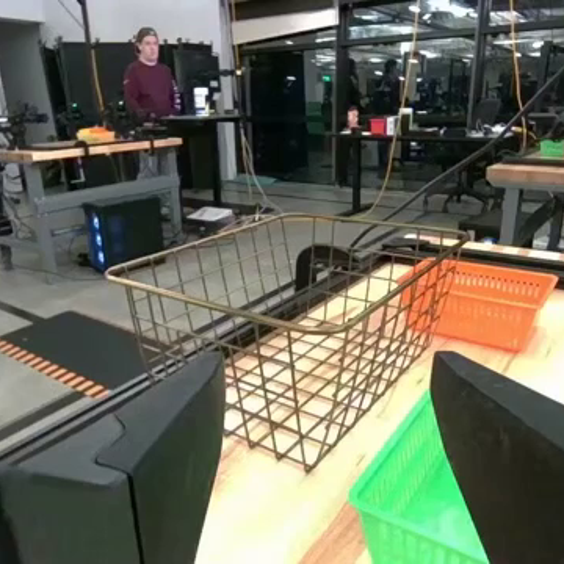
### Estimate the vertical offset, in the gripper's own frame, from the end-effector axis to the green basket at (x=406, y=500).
down: 0.176 m

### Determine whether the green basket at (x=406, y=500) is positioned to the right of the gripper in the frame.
yes

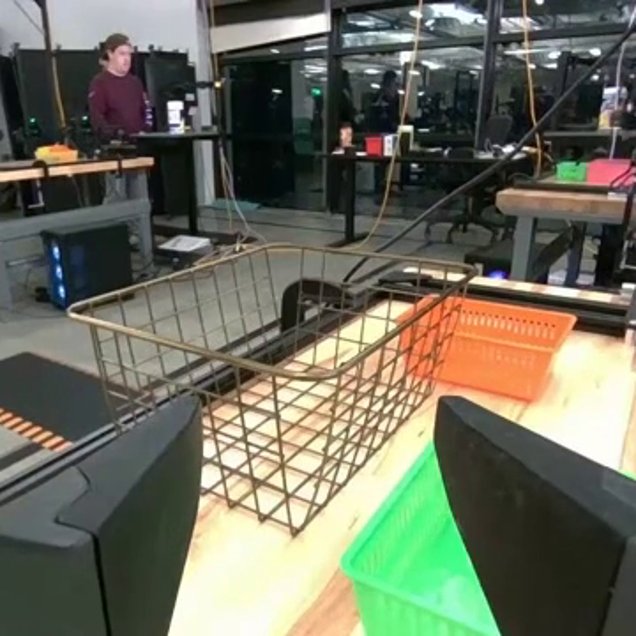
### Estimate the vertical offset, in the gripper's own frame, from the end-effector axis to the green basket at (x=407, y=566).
down: 0.179 m

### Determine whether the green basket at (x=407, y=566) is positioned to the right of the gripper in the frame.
yes

